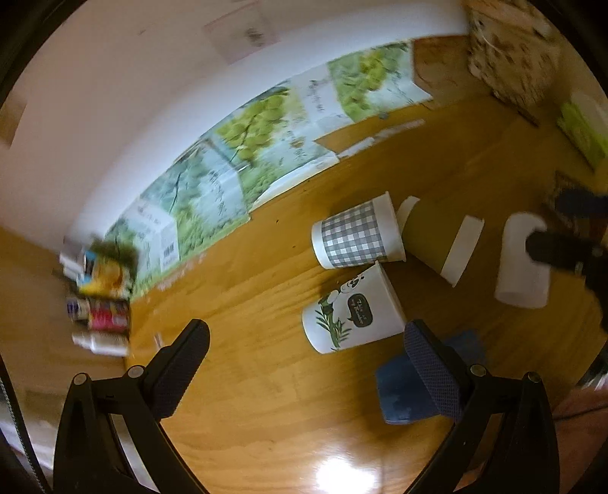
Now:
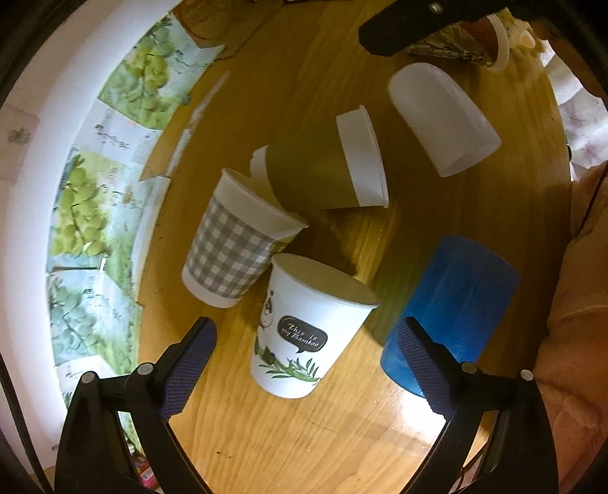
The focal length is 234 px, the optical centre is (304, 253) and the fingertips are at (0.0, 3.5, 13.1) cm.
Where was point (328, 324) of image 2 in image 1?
[378, 316]
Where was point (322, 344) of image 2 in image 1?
[365, 325]
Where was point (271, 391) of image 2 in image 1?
[306, 331]
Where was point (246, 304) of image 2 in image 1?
[333, 273]
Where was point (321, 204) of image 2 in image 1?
[419, 255]
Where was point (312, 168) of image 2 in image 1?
[430, 234]
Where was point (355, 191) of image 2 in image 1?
[443, 265]
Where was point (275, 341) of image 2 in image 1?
[341, 303]
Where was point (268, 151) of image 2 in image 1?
[417, 203]
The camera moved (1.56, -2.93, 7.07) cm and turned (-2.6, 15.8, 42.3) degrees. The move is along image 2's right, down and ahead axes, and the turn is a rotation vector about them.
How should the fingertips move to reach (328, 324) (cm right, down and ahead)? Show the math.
Match in image 1: (378, 316)
Lens distortion: small
Corrected for the turn = (378, 316) rotated by (2.6, -15.8, -42.3) degrees = (334, 262)
Parallax in y = 262 - 324 = -62 px
Pixels from centre = 262 - 253 = 9 px
Depth = (focal length × move down - pixels from centre × move ahead) / parallax = (234 × (-2.93) - 9 × 7.07) / (-62) = (-685.62 - 63.63) / (-62) = -749.25 / (-62) = 12.1 cm
Right of the camera = (x - centre x) × depth / focal length = (328 - 304) × 12.1 / 234 = 1.2 cm
Down from the camera = (y - centre y) × depth / focal length = (324 - 253) × 12.1 / 234 = 3.7 cm
From the fingertips = (right, down, depth) - fingertips = (1.2, 3.7, 12.1) - (0.0, 3.5, 13.1) = (1.2, 0.2, -1.0) cm
Between the fingers? yes
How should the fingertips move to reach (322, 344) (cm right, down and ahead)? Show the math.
Match in image 1: (365, 325)
Lens distortion: too large to triangulate
Depth ≈ 12.0 cm
Right of the camera ≈ 1.0 cm
Down from the camera ≈ 5.0 cm
From the fingertips = (right, down, depth) - fingertips = (1.0, 5.0, 12.0) - (0.0, 3.5, 13.1) = (1.0, 1.5, -1.1) cm
Between the fingers? maybe
